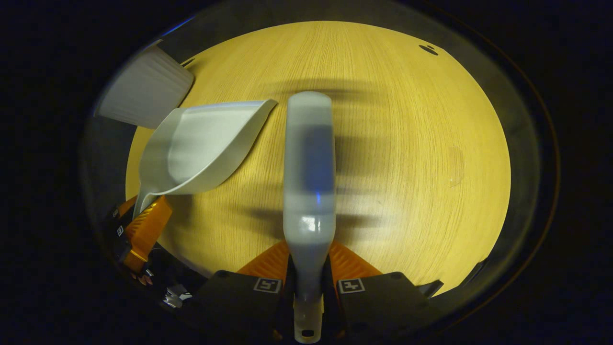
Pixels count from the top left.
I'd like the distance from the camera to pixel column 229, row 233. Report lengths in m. Estimated at 0.149 m.
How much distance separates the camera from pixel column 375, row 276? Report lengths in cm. Around 6.5 cm.
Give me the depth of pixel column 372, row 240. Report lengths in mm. 133 mm.
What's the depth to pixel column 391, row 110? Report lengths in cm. Close to 13.6 cm.
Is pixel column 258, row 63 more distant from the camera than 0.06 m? Yes
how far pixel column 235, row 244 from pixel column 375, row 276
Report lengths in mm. About 151 mm apart.
